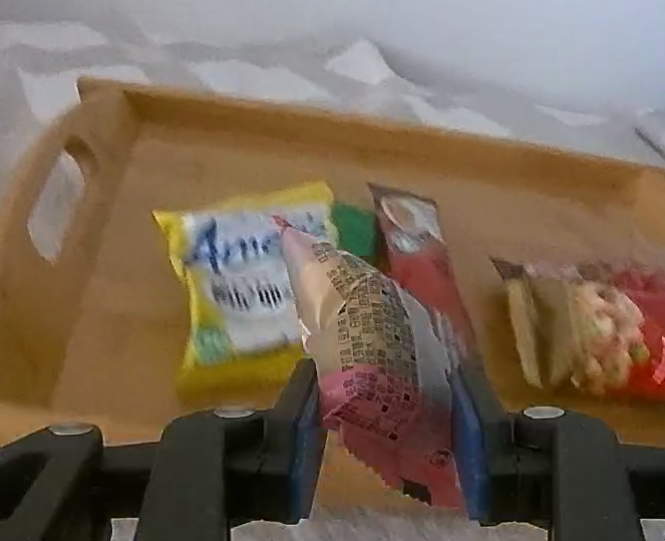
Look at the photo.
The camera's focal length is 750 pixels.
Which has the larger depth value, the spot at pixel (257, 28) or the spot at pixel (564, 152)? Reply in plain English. Farther: the spot at pixel (257, 28)
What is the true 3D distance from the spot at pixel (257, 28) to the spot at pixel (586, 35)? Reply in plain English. Roughly 29.7 centimeters in a straight line.
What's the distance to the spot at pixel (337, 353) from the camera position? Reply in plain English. Maybe 13.8 centimeters.
